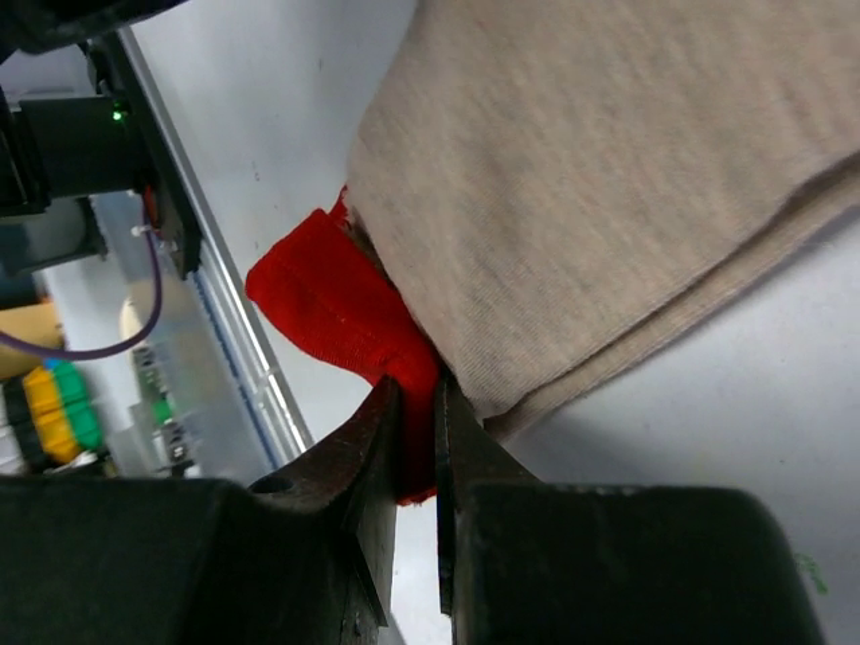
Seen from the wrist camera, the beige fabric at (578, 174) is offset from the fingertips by 1 in to the right.
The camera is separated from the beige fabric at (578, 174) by 4 in.
